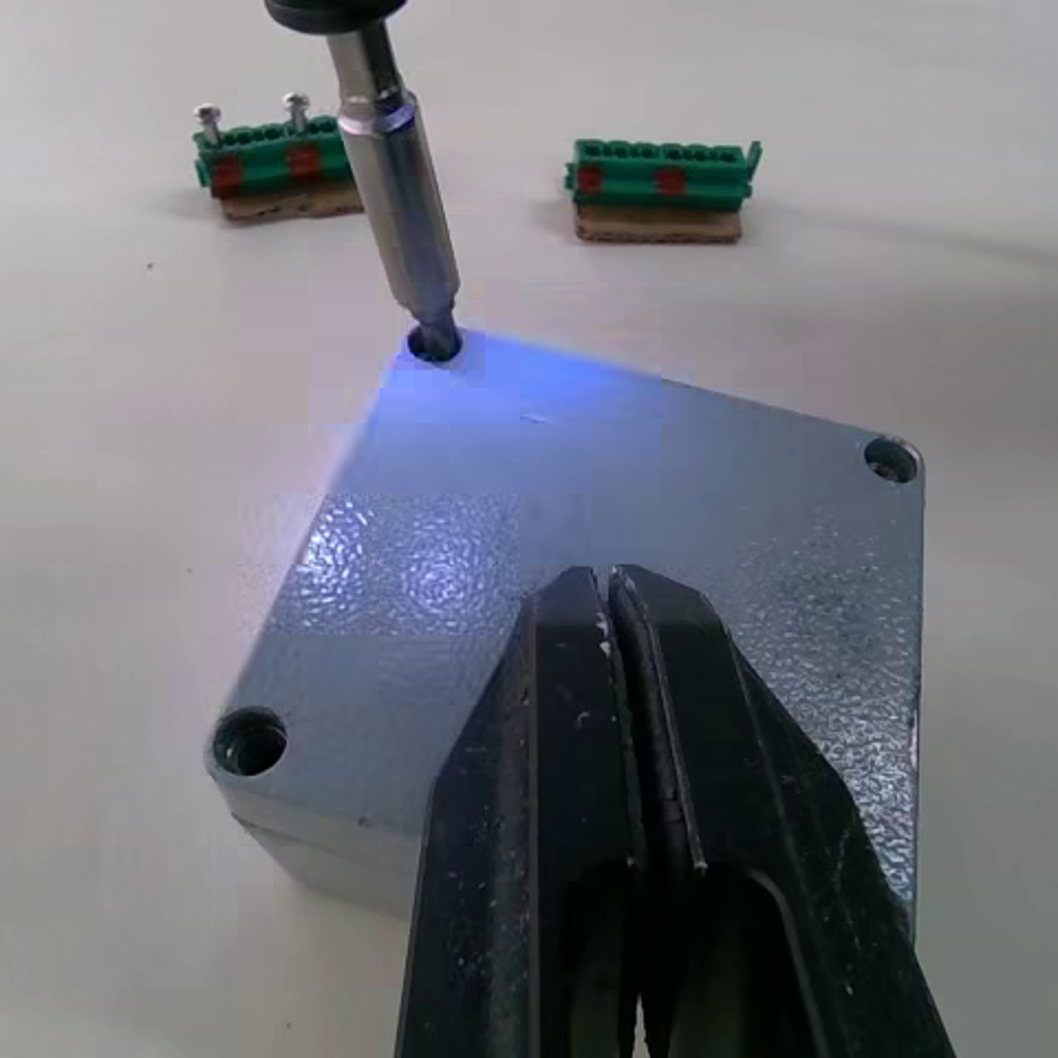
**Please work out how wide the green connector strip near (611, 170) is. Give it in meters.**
A grasp on the green connector strip near (611, 170) requires a jaw opening of about 0.014 meters.

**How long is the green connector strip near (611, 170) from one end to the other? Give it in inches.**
At full length, the green connector strip near (611, 170) measures close to 1.7 inches.

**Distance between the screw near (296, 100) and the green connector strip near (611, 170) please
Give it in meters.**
The estimated distance from the green connector strip near (611, 170) to the screw near (296, 100) is 0.074 meters.

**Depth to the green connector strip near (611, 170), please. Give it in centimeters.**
The green connector strip near (611, 170) is at a depth of 20.3 centimeters.

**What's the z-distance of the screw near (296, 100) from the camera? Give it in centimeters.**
The screw near (296, 100) is at a depth of 19.6 centimeters.

